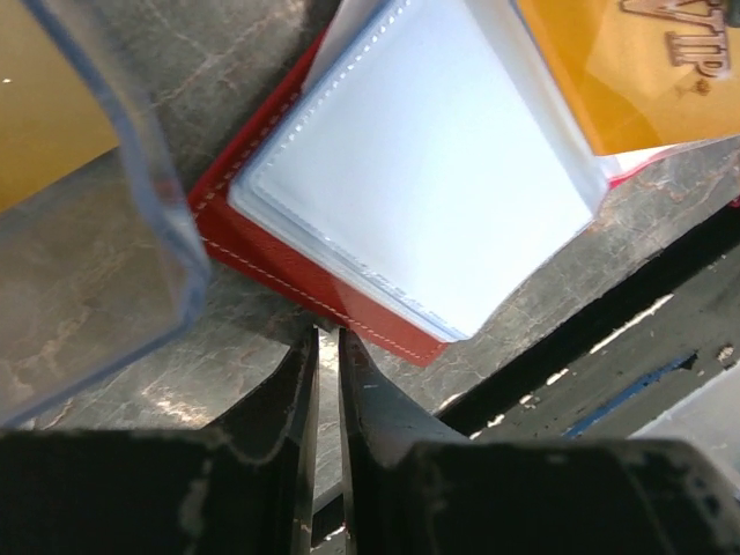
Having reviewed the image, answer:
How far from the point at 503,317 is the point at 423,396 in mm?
43

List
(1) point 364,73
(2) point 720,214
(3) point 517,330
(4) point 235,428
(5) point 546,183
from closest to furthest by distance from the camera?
(4) point 235,428 → (1) point 364,73 → (5) point 546,183 → (3) point 517,330 → (2) point 720,214

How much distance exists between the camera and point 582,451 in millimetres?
34

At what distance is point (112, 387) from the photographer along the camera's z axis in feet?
0.43

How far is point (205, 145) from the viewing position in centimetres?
10.3

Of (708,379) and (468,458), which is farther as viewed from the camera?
(708,379)

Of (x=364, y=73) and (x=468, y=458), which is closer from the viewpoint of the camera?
(x=468, y=458)

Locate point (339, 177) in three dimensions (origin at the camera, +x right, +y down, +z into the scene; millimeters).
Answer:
(-7, -22, 110)

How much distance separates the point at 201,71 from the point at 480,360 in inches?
5.72

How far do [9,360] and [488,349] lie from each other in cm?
15.5

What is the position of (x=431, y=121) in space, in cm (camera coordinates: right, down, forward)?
(1.3, -3.4, 11.2)

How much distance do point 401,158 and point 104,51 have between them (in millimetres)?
63

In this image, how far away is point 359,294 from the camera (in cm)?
13.8

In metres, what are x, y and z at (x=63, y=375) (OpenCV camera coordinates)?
(-0.078, 0.025, 0.121)

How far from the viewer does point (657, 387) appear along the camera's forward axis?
0.28 metres

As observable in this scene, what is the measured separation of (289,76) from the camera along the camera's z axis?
0.10 m

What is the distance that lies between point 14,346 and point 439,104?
11.2 centimetres

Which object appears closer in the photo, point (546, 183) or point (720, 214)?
point (546, 183)

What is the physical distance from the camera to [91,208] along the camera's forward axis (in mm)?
100

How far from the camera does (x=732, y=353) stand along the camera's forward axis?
0.29 metres

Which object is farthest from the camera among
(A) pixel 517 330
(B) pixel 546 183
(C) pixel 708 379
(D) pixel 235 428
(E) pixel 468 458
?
(C) pixel 708 379

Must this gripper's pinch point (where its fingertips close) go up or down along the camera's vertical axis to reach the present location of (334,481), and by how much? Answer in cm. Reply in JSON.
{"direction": "down", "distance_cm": 6.6}

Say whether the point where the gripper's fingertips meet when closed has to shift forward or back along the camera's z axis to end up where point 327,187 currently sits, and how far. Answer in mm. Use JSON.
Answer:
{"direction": "back", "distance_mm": 38}

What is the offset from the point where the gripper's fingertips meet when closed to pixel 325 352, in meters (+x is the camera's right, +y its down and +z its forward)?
(-0.002, 0.004, 0.008)

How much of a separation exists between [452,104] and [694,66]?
0.05 metres

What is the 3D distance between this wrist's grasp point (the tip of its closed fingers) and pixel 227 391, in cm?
3.5

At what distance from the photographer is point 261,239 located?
11.5 cm
